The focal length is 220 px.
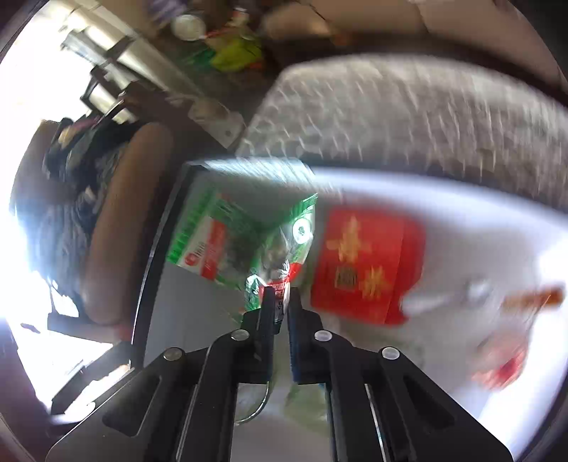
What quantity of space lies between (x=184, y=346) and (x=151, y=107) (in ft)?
2.426

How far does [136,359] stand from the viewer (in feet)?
0.480

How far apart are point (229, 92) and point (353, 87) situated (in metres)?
1.216

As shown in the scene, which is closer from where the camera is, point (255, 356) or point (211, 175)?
point (255, 356)

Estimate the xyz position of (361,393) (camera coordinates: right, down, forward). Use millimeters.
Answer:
(24, 46, 48)

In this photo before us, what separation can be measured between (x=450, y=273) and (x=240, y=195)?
0.191 metres

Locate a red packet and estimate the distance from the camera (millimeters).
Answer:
(366, 259), 136 millimeters

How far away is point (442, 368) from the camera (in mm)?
126

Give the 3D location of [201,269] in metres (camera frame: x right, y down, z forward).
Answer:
(-0.058, 0.025, 0.152)

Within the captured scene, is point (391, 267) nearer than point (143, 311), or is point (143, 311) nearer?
point (391, 267)

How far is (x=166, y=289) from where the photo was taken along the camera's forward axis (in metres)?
0.169

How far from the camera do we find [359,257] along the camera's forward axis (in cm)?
13.9

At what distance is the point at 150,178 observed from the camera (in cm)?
60.6

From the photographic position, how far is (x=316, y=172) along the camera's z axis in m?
0.127

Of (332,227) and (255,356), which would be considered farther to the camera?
(332,227)

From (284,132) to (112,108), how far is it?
730mm

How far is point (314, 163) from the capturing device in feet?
0.398

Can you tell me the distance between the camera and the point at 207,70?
0.990 meters
